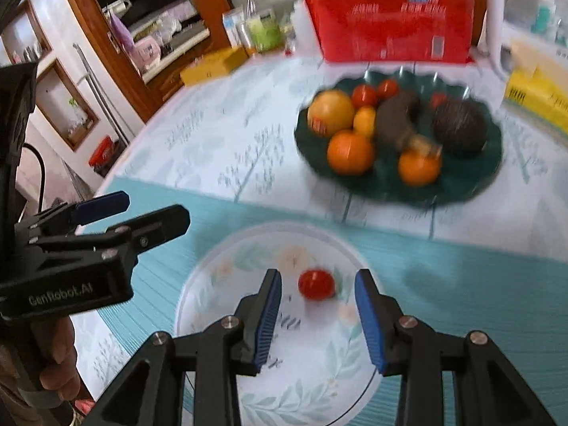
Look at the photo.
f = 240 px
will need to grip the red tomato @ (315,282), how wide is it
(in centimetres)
2.7

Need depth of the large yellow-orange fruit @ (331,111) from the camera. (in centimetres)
24.4

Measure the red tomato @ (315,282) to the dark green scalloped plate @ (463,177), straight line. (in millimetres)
163

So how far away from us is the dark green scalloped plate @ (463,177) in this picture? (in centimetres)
19.7

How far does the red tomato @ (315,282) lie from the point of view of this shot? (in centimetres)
17.2

